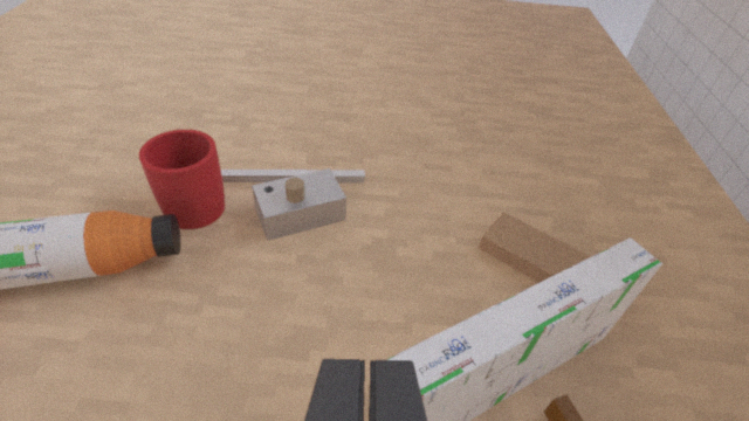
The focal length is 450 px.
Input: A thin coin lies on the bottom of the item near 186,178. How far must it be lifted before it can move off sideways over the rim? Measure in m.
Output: About 0.06 metres.
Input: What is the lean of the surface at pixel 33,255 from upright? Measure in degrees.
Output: About 39°.
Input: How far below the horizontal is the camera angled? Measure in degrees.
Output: About 44°.
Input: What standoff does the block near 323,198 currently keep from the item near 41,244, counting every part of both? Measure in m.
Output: About 0.06 metres.
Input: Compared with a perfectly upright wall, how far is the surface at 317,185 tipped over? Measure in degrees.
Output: About 90°.
